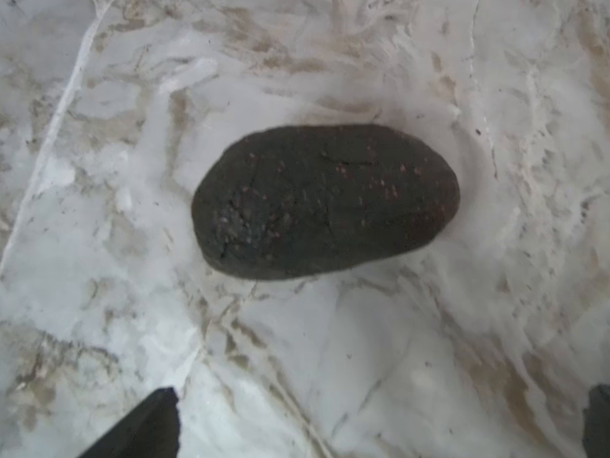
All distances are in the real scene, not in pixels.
From the point at (165, 393) to the point at (328, 391) it is 7.4 cm.
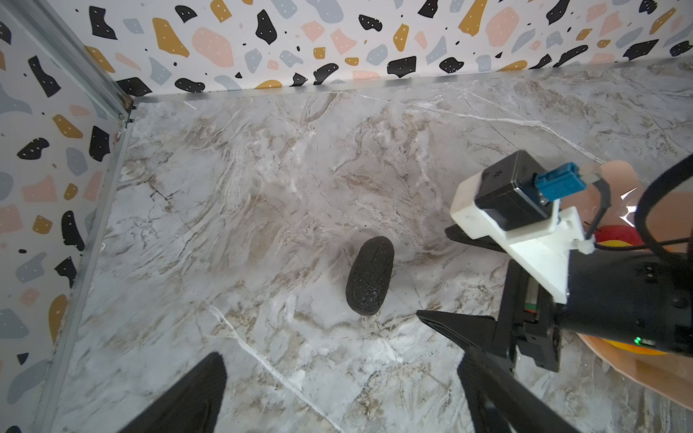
From the point at (234, 127) to the point at (524, 139) it is 48.6 cm.
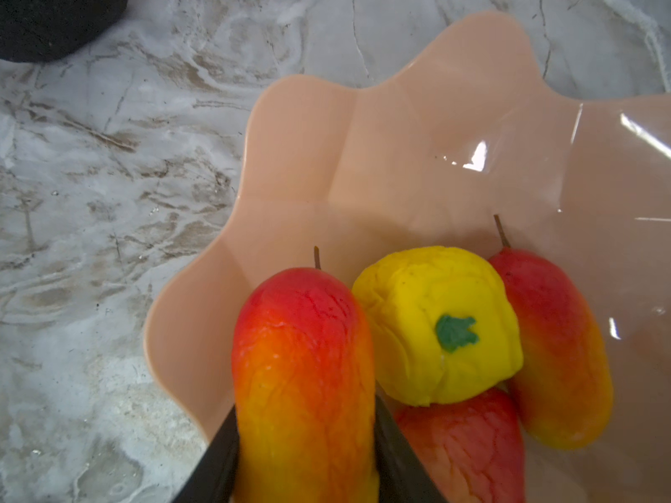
From the point at (48, 45) to the point at (333, 67) it is 17.6 cm.
